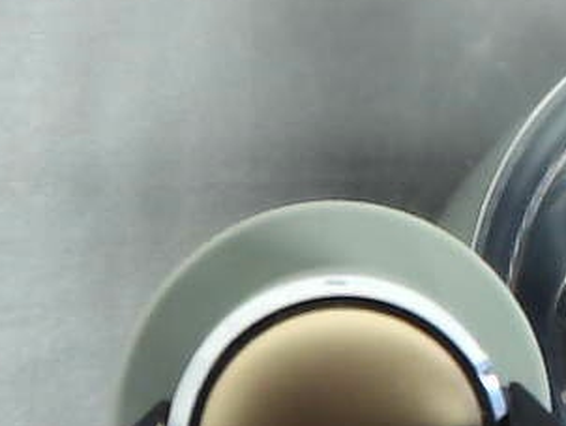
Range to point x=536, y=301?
About 360 millimetres from the camera.

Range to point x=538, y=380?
About 134 millimetres from the camera.

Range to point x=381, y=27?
About 437 millimetres from the camera.

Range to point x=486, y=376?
About 111 millimetres from the camera.

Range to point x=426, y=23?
About 436 millimetres from the camera.

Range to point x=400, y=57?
About 433 millimetres from the camera.

